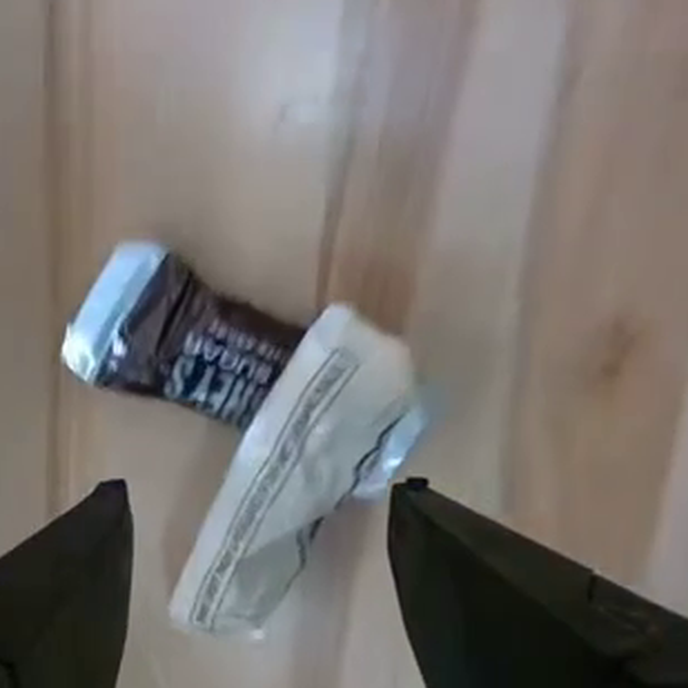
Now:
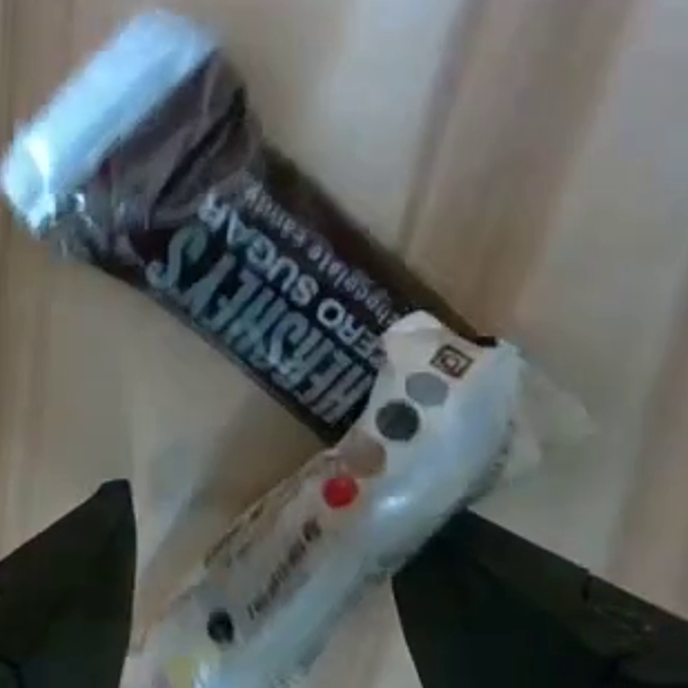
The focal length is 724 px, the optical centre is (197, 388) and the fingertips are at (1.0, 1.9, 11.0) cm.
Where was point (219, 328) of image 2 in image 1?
[211, 406]
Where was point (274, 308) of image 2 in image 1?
[248, 390]
